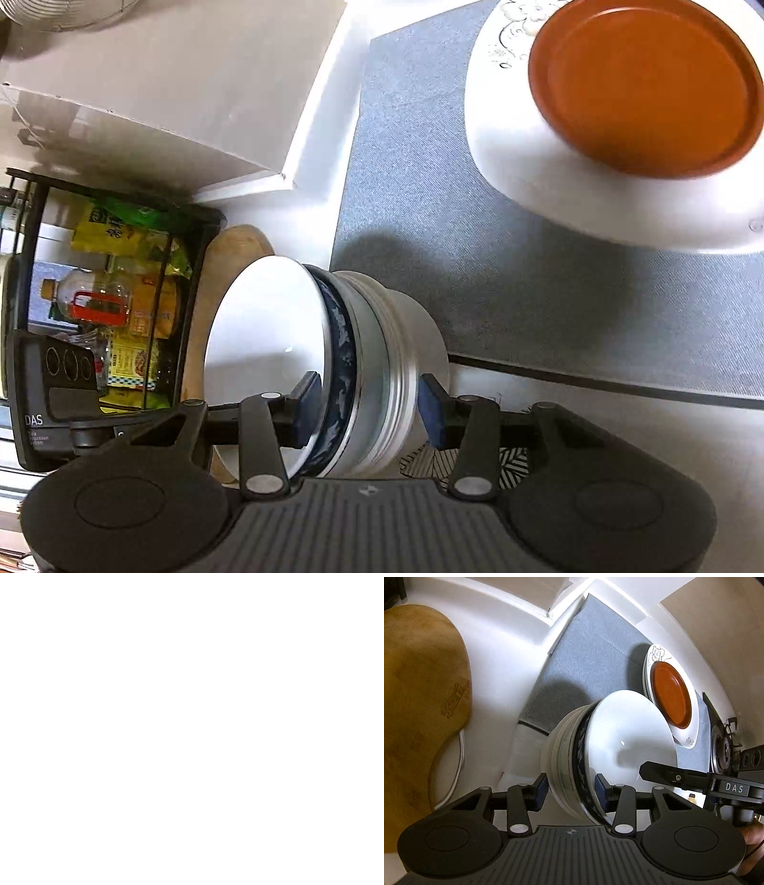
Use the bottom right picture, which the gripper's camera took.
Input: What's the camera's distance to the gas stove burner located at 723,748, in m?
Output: 0.444 m
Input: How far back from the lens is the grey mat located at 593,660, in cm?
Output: 24.9 cm
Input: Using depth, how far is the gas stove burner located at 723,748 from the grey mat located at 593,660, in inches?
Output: 21.1 in
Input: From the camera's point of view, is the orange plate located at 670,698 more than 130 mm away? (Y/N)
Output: Y
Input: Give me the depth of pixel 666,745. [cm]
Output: 17.2 cm
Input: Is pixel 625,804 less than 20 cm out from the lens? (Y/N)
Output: Y
